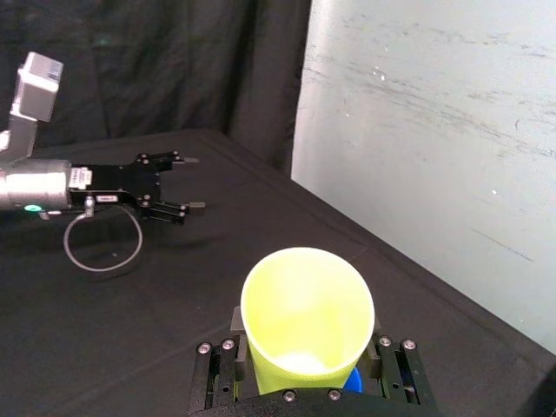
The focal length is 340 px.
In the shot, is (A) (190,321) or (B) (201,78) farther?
(B) (201,78)

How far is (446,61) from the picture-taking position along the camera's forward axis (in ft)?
2.120

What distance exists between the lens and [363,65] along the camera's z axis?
0.803 metres

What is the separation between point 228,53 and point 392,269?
0.623 meters

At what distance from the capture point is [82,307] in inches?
14.93

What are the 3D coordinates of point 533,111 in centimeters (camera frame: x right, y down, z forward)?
(41.2, -16.7, 55.4)

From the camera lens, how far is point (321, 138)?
98.0cm

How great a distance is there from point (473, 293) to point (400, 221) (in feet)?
0.714

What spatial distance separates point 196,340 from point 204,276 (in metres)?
0.097

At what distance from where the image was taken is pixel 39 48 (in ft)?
2.054

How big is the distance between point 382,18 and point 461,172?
1.221 feet

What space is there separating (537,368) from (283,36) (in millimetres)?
785

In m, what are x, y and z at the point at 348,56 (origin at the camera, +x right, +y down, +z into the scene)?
(0.164, -0.386, 0.832)

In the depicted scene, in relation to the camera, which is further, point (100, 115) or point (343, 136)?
point (343, 136)

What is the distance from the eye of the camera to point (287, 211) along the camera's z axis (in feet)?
1.934

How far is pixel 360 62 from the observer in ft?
2.656

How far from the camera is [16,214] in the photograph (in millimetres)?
508

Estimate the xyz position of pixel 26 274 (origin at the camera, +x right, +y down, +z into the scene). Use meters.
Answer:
(-0.310, 0.074, 0.411)

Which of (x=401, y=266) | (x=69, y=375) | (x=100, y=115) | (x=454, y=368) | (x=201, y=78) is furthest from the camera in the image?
(x=201, y=78)

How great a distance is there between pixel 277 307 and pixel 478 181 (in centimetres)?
61.5

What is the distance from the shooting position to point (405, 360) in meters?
0.149

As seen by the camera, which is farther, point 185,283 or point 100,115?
point 100,115

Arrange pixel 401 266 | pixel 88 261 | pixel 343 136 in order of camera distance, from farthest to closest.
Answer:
pixel 343 136, pixel 401 266, pixel 88 261
